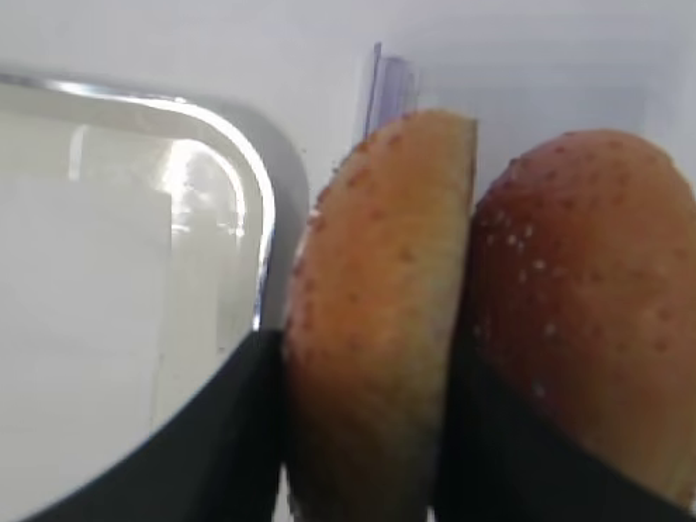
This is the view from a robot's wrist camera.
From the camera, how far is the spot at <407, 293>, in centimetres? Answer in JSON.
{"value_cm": 9.3}
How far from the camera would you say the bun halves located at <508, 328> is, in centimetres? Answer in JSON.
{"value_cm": 12.9}
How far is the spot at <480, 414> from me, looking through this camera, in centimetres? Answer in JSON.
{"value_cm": 8.9}
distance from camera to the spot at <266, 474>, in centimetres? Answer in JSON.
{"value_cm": 10.3}
